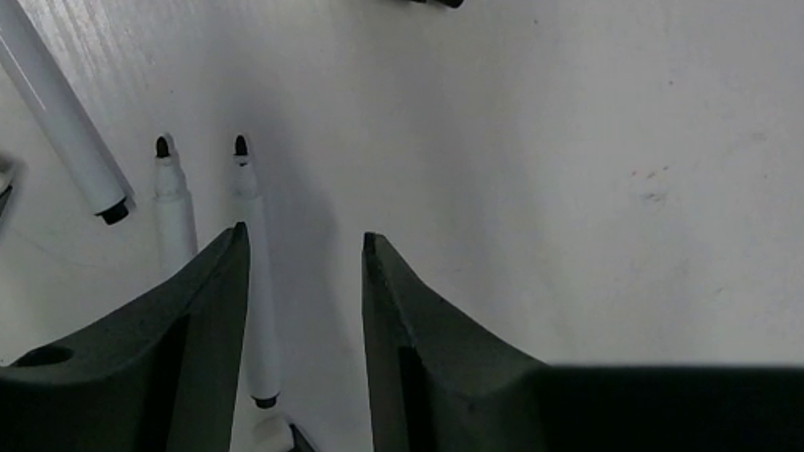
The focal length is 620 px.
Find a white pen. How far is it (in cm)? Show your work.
Pixel: (0, 16)
Edges: (8, 73), (46, 50)
Apparent span = √((46 - 8)² + (73 - 50)²) = 44 px
Physical span ≈ 1.1 cm
Distance = focal length × physical span / apparent span = 620 × 1.1 / 44 = 15.5 cm
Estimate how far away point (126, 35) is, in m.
0.163
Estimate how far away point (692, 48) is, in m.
0.190
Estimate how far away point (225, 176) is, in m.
0.179
